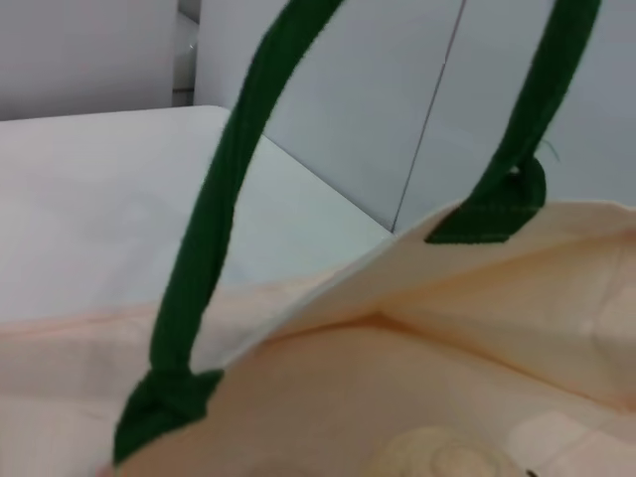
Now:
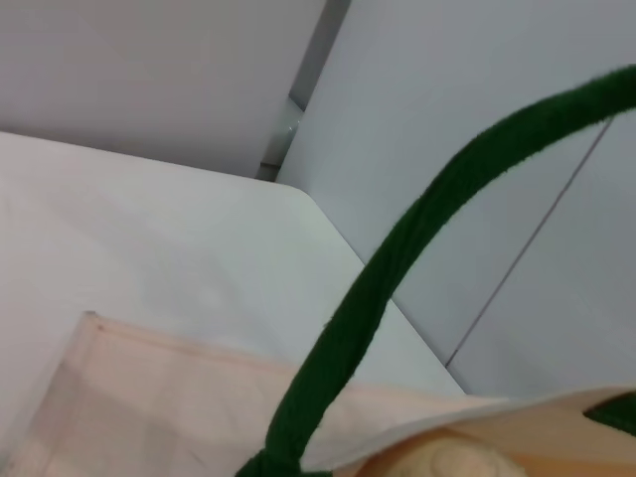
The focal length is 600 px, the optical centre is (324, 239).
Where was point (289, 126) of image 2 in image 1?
[189, 44]
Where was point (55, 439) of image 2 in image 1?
[38, 387]
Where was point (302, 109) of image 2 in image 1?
[196, 22]
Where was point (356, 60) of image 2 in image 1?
out of view
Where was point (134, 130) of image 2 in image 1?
[33, 90]
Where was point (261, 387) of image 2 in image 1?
[220, 294]
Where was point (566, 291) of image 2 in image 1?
[476, 130]
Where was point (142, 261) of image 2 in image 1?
[76, 214]
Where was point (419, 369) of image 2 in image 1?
[366, 240]
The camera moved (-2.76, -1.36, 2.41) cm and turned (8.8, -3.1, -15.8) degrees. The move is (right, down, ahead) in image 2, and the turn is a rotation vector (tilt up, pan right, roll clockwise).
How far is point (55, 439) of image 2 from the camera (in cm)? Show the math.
Same point in image 1: (38, 387)
Lens distortion: small
With the camera's turn undone = (38, 387) rotated by (-8.8, 3.1, 15.8) degrees = (24, 400)
Disparity in y = 400 − 439 = -39 px
Pixels from centre = 400 − 239 = 161 px
Depth = (focal length × move down − pixels from centre × move ahead) / disparity = (600 × (-1.36) − 161 × 2.41) / (-39) = (-816 − 388.01) / (-39) = -1204.01 / (-39) = 30.9 cm
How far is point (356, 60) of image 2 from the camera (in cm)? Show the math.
Same point in image 1: out of view, so can't triangulate
Depth ≈ 74.2 cm
